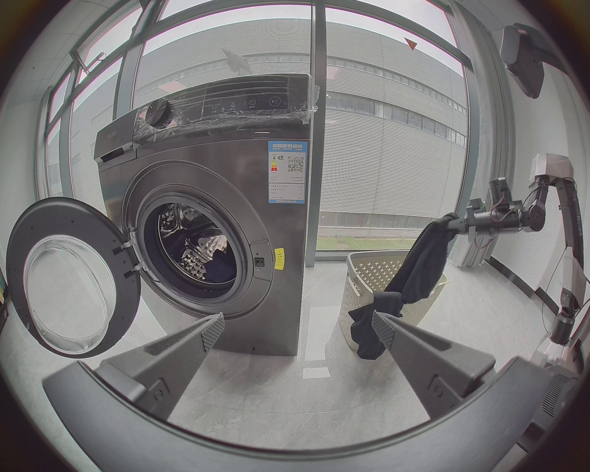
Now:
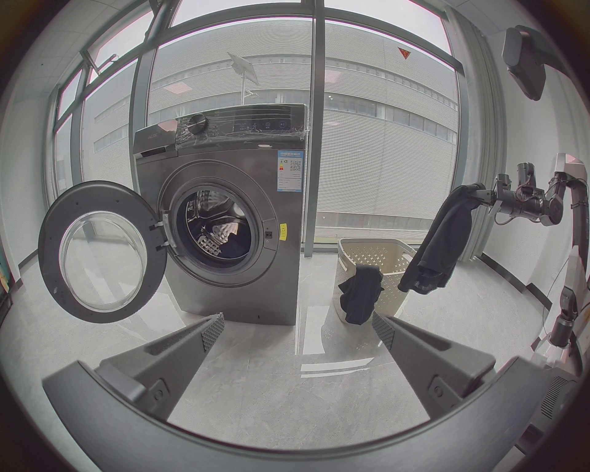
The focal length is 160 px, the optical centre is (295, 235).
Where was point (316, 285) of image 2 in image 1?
[320, 302]
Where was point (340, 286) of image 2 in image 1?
[351, 313]
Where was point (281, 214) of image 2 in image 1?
[276, 235]
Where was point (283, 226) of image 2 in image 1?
[279, 251]
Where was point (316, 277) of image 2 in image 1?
[320, 293]
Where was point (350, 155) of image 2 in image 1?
[356, 153]
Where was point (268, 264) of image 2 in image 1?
[261, 296]
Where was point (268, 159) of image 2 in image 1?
[254, 155]
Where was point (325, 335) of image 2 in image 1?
[332, 365]
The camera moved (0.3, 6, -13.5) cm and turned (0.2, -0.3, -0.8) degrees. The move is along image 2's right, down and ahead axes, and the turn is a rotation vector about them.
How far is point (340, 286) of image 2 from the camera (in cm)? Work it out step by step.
Same point in image 1: (351, 313)
Lens distortion: too large to triangulate
Estimated depth ≈ 62.8 cm
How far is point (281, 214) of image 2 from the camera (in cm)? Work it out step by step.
Same point in image 1: (276, 235)
Lens distortion: small
Without the rotation = (276, 235) rotated by (-0.2, 0.3, 0.8) degrees = (277, 235)
Disparity in y = 235 - 214 = 21 px
Pixels from centre = 235 - 235 = 0 px
Depth = (focal length * move down - pixels from centre * move ahead) / disparity = (160 * 6 - 0 * (-13.5)) / 21 = (960 - 0) / 21 = 960 / 21 = 45.7 cm
